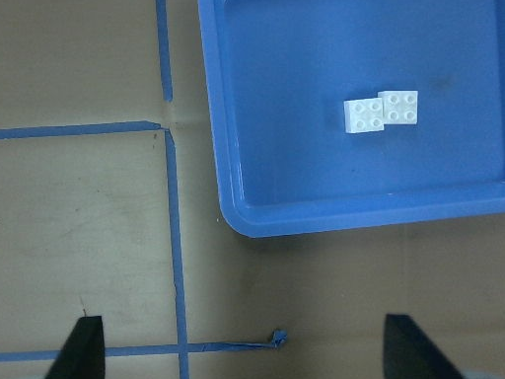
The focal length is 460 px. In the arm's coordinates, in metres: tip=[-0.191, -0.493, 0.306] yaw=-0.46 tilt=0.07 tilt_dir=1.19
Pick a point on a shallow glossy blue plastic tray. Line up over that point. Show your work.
Shallow glossy blue plastic tray: at (312, 30)
Where the gripper would land: (227, 201)
Offset right in the image ~ 0.087 m
Offset up in the image ~ 0.168 m
Image right, in the arm's axes = (cos(yaw), sin(yaw)) = (cos(-0.46), sin(-0.46)) = (0.896, -0.444)
Image up, in the arm's axes = (-sin(yaw), cos(yaw)) = (0.444, 0.896)
Move = offset right * image right + offset up * image up = 0.087 * (0.896, -0.444) + 0.168 * (0.444, 0.896) = (0.153, 0.112) m
Goal = tip + move = (-0.191, -0.493) + (0.153, 0.112) = (-0.038, -0.381) m
Length of the move = sqrt(0.153**2 + 0.112**2) = 0.190 m
Lined up already (within 0.02 m)? 0.190 >= 0.02, so no
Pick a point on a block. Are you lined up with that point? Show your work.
Block: at (362, 113)
Where the gripper would land: (227, 201)
Offset right in the image ~ 0.132 m
Offset up in the image ~ 0.083 m
Image right, in the arm's axes = (cos(yaw), sin(yaw)) = (cos(-0.46), sin(-0.46)) = (0.896, -0.444)
Image up, in the arm's axes = (-sin(yaw), cos(yaw)) = (0.444, 0.896)
Move = offset right * image right + offset up * image up = 0.132 * (0.896, -0.444) + 0.083 * (0.444, 0.896) = (0.155, 0.016) m
Goal = tip + move = (-0.191, -0.493) + (0.155, 0.016) = (-0.036, -0.477) m
Length of the move = sqrt(0.155**2 + 0.016**2) = 0.156 m
Lined up (within 0.02 m)? 0.156 >= 0.02, so no
